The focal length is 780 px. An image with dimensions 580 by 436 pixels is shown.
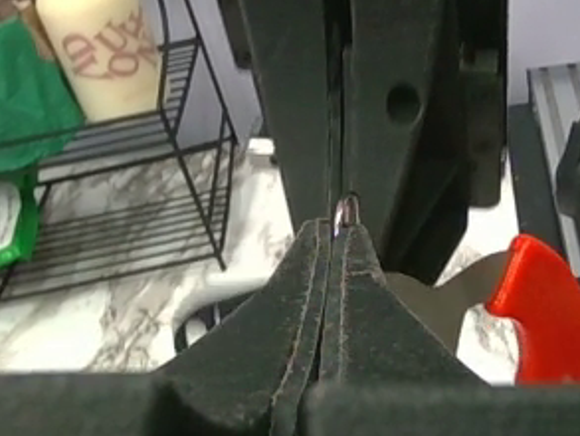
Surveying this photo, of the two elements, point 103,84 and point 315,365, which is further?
point 103,84

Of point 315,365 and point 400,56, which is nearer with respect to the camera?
point 315,365

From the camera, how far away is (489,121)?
205 millimetres

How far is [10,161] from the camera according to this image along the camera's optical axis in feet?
2.129

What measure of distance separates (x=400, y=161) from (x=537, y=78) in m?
0.682

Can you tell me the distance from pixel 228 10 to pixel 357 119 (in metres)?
0.044

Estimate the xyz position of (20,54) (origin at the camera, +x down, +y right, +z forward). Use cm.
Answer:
(-12.7, -20.7, 61.1)

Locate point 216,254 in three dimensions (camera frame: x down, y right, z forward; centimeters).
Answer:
(3.1, -6.4, 71.2)

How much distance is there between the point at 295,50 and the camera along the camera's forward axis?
0.175m

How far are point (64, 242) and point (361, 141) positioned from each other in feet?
2.177

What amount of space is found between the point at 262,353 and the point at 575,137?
0.452 metres

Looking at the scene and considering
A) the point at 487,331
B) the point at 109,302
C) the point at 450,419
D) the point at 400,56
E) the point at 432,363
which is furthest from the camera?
the point at 109,302

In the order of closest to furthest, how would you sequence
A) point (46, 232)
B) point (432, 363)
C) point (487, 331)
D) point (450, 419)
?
point (450, 419)
point (432, 363)
point (487, 331)
point (46, 232)

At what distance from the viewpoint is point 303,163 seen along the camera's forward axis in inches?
7.21

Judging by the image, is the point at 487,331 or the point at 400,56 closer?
the point at 400,56

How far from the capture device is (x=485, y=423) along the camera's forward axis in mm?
33

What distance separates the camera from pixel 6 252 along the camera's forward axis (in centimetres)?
69.1

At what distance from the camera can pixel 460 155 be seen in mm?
207

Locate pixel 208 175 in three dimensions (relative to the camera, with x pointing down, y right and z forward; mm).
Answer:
(-46, -83, 821)

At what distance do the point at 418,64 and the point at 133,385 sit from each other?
5.56 inches

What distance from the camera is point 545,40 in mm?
784

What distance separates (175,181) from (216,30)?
166mm

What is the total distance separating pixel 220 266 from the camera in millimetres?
711
